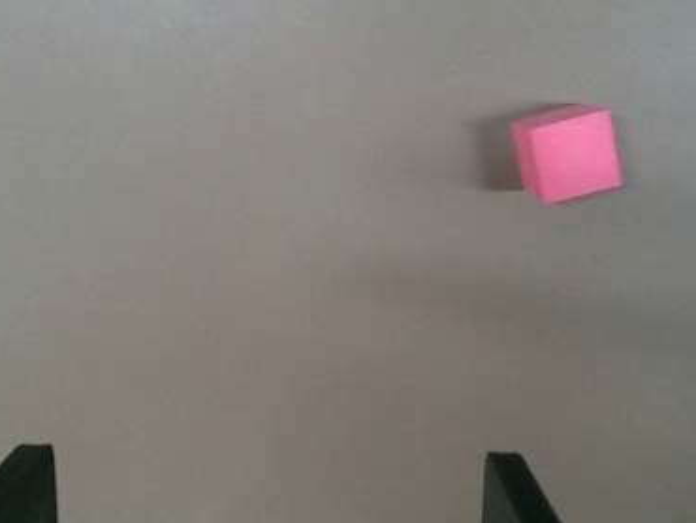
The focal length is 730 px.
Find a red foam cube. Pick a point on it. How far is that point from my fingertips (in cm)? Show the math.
Where the fingertips would meet: at (270, 492), depth ≈ 16.4 cm
Red foam cube: at (567, 153), depth ≈ 54.5 cm
Ahead = object depth - fingertip depth = 54.5 - 16.4 = 38.1 cm
Right of the fingertips ≈ 19.8 cm
Down from the fingertips ≈ -11.0 cm
Distance = sqrt(ahead^2 + right^2 + down^2) = sqrt(38.1^2 + 19.8^2 + (-11.0)^2) = 44.3 cm
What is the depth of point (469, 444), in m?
0.665
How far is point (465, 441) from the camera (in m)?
0.664
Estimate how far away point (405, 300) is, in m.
0.636
